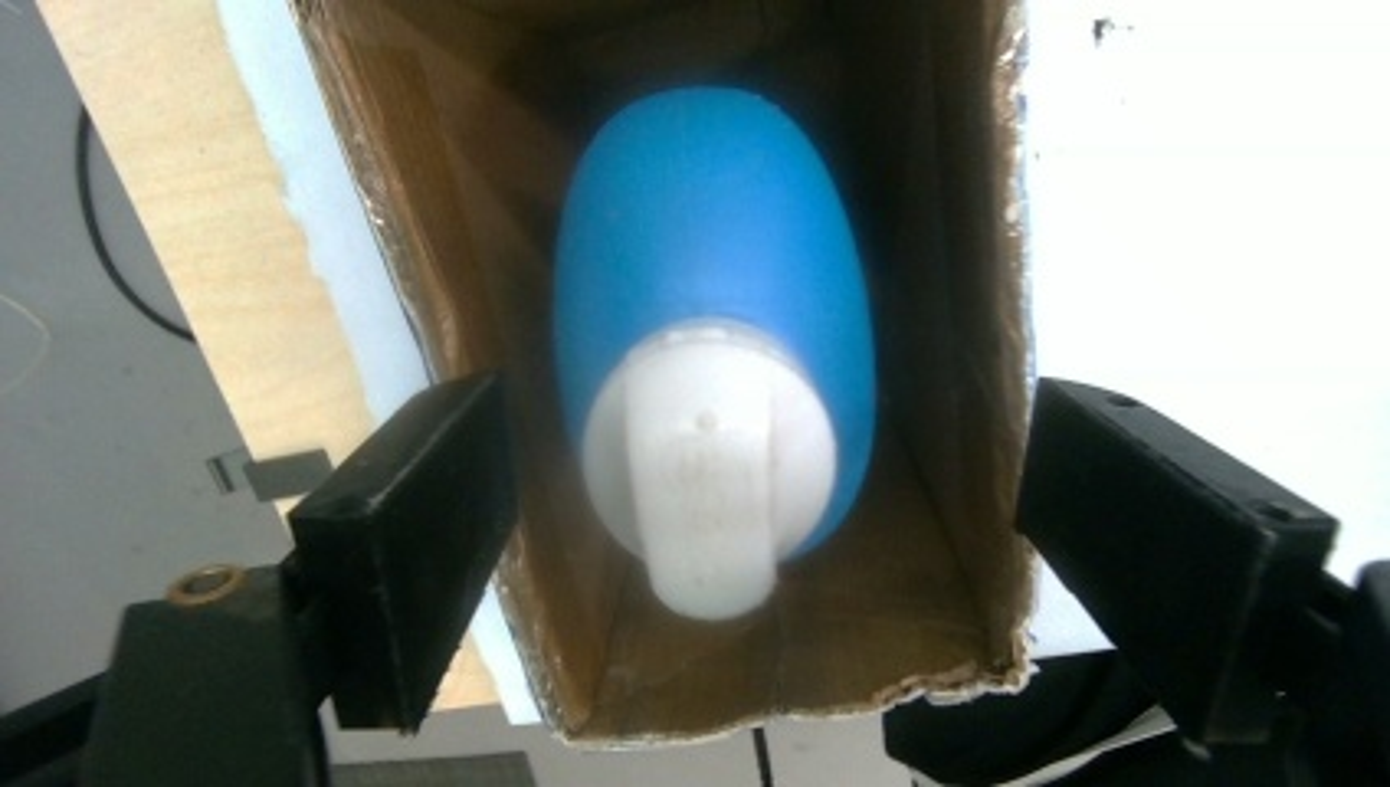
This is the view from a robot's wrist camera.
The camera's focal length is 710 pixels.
<question>Give your best guess for how wide the white cap is.</question>
<answer>Approximately 3.1 cm.</answer>
